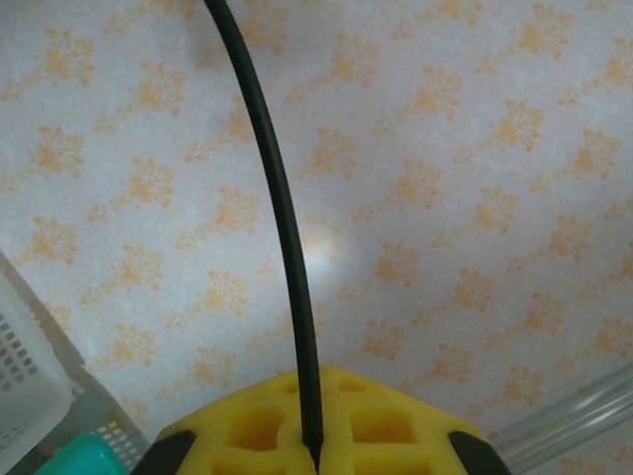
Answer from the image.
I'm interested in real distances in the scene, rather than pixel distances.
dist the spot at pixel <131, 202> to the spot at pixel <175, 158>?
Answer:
approximately 6.7 cm
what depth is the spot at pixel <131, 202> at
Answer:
approximately 43.0 cm
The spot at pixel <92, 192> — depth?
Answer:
approximately 42.6 cm
